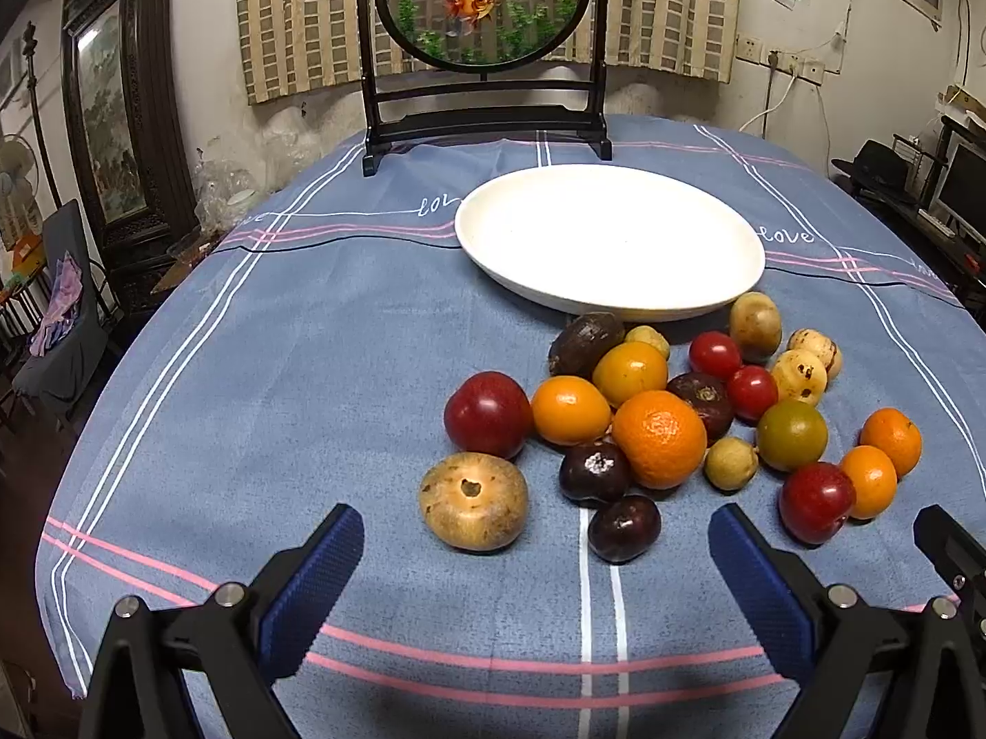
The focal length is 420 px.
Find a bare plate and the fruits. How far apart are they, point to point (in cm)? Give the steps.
Bare plate: at (610, 242), depth ≈ 34.8 cm
Fruits: at (659, 437), depth ≈ 17.2 cm
Difference in the image plane ≈ 14.6 cm
Depth difference = 34.8 - 17.2 = 17.6 cm
Distance = √(difference in the image plane² + depth difference²) = √(14.6² + 17.6²) = 22.9 cm
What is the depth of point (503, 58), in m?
0.478
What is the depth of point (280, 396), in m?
0.232
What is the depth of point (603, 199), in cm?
39.8
